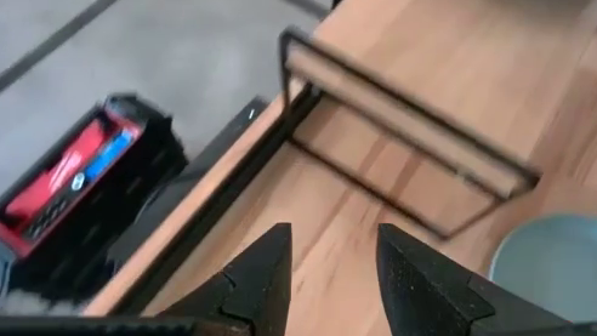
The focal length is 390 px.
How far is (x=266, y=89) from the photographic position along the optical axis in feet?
4.970

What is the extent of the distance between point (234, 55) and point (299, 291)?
1358mm

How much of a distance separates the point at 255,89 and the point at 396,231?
146.4cm

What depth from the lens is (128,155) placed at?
972mm

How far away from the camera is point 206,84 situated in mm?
1525

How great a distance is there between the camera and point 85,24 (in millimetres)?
1653

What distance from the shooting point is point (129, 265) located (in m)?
0.382

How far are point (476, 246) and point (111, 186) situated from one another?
0.862 metres

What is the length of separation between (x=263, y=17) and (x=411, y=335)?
5.702ft

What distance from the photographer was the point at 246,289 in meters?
0.068

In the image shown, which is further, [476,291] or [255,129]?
[255,129]

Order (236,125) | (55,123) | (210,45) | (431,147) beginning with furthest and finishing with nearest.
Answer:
(210,45) > (55,123) > (236,125) > (431,147)

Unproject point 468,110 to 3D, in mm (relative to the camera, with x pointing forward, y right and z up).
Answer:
(299, 131, 44)

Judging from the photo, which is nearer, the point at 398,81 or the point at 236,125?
the point at 398,81

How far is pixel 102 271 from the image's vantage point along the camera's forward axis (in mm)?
1078

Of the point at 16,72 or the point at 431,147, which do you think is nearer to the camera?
the point at 431,147

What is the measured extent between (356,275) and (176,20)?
5.187ft

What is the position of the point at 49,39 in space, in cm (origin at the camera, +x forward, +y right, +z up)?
(161.5, -102.2, 52.7)

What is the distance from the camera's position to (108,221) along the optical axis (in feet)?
3.346

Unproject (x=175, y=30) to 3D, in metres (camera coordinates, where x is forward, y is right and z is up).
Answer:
(1.641, -0.511, 0.569)

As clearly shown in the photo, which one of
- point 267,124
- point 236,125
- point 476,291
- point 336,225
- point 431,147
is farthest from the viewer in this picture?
point 236,125

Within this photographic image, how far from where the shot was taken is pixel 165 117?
40.50 inches

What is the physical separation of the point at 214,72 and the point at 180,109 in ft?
0.681
